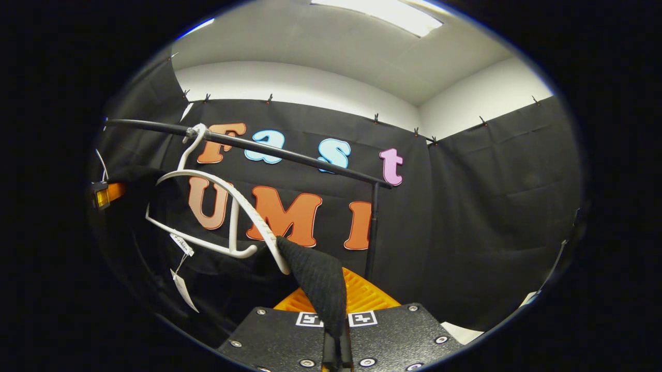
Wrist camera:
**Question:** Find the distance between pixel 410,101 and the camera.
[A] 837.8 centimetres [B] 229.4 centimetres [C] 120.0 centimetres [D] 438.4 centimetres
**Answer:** [B] 229.4 centimetres

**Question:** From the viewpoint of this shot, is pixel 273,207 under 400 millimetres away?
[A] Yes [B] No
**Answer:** [B] No

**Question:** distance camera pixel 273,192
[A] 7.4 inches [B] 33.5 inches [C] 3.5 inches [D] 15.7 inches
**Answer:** [B] 33.5 inches

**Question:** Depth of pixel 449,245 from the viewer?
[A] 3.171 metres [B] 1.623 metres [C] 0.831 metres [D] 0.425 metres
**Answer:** [C] 0.831 metres

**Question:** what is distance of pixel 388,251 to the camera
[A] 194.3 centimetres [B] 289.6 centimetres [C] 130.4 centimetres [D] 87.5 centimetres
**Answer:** [D] 87.5 centimetres

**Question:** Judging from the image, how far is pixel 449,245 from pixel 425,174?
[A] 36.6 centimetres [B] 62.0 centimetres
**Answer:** [B] 62.0 centimetres

